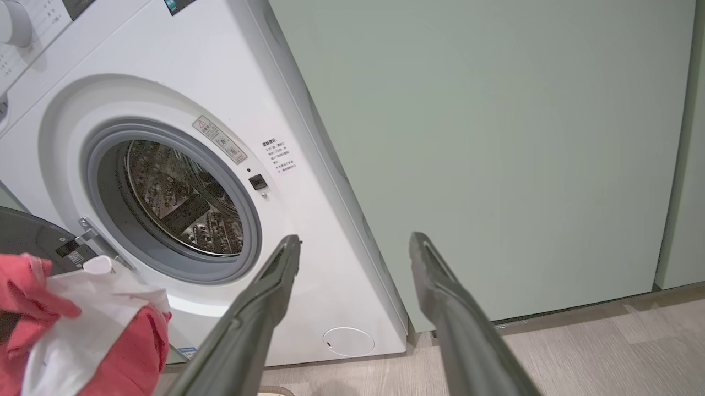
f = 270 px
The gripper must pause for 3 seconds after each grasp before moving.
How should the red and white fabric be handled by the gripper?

The fabric should be grasped firmly by a gathered fold and kept clear of the door hinge.

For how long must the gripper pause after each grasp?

3 seconds

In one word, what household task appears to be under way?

Laundry

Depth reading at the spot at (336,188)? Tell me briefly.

It's roughly 39.9 cm from the lens.

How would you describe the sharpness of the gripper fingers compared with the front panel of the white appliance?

The gripper fingers appear blurred, whereas the front panel of the appliance is in clearer focus.

